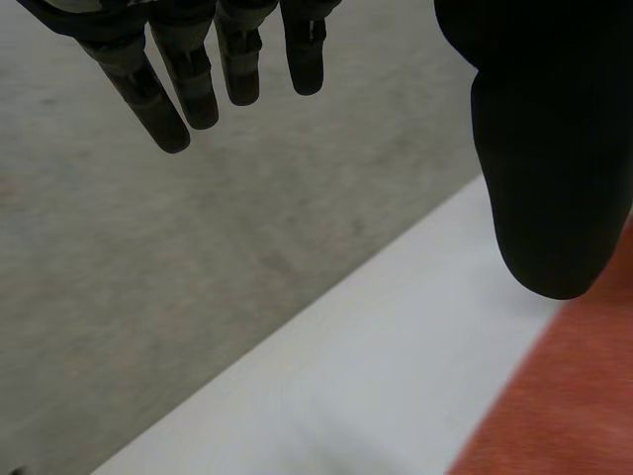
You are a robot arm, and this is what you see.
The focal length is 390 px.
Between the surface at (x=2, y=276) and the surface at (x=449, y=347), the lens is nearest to the surface at (x=449, y=347).
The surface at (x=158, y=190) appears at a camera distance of 62.6 cm.
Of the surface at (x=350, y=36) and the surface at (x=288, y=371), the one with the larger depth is the surface at (x=350, y=36).
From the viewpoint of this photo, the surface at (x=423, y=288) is 54.7 cm away.
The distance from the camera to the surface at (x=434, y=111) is 86.0 cm.
